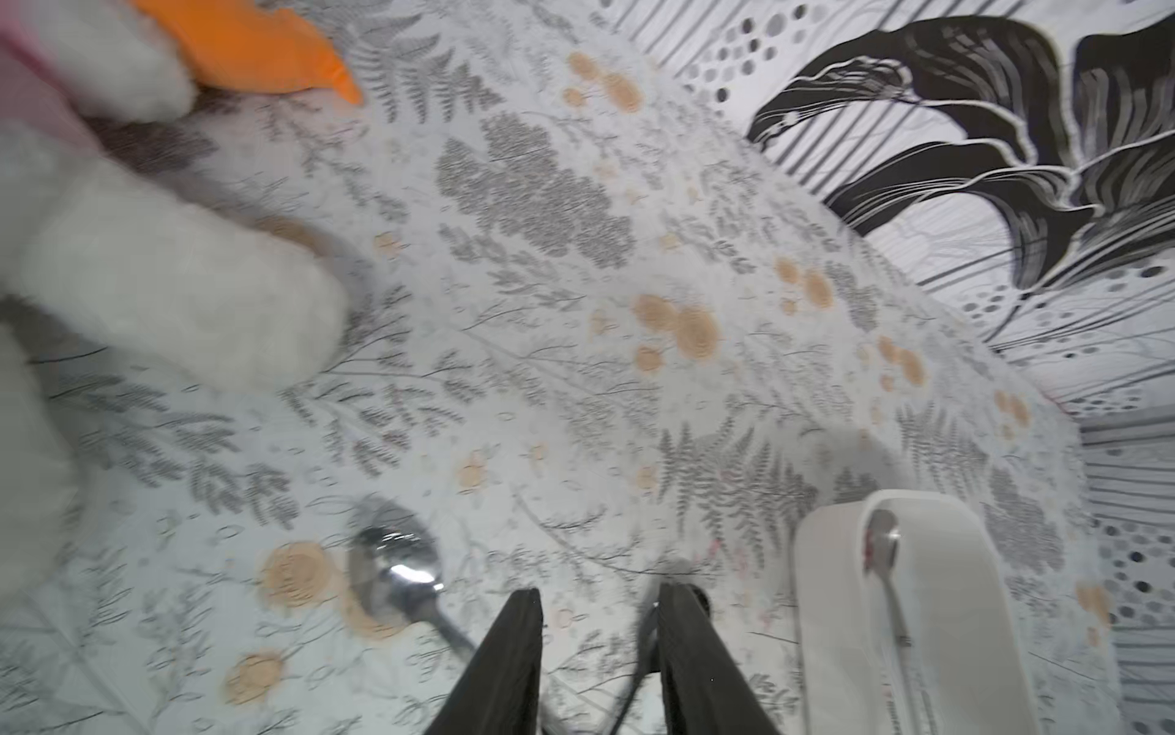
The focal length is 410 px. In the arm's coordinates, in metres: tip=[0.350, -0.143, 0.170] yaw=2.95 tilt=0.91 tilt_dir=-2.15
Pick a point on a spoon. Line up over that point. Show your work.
Spoon: at (393, 562)
Where the gripper would land: (473, 561)
Error right in the image ≈ -0.040 m
Error up in the image ≈ 0.000 m
Image right, in the arm's axes = (cos(yaw), sin(yaw)) = (cos(2.95), sin(2.95)) = (-0.982, 0.190)
Image up, in the arm's axes = (-sin(yaw), cos(yaw)) = (-0.190, -0.982)
Move = error right × image right + error up × image up = -0.040 × (-0.982, 0.190) + 0.000 × (-0.190, -0.982) = (0.039, -0.008) m
New position = tip + move = (0.350, -0.143) + (0.039, -0.008) = (0.389, -0.151) m
Length of the move = √(0.039² + (-0.008)²) = 0.040 m
Lined up to begin with (within 0.02 m)? 0.040 ≥ 0.02, so no
